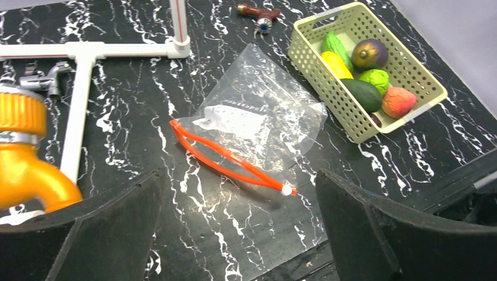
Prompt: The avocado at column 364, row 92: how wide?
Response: 4.1 cm

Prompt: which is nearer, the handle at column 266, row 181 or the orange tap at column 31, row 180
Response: the orange tap

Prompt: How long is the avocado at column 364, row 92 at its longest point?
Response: 7.3 cm

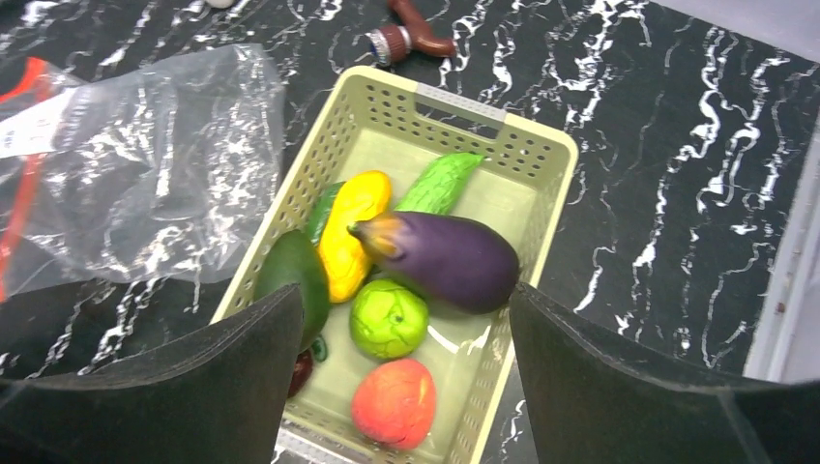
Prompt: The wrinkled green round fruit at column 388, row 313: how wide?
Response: 6.0 cm

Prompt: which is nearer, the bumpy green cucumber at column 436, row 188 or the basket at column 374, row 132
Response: the bumpy green cucumber

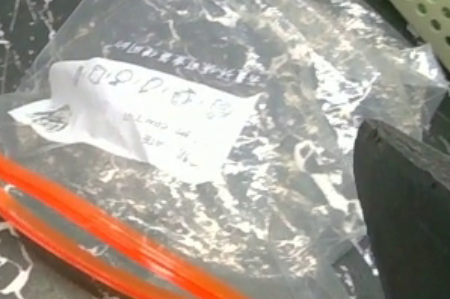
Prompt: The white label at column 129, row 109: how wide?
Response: 4.6 cm

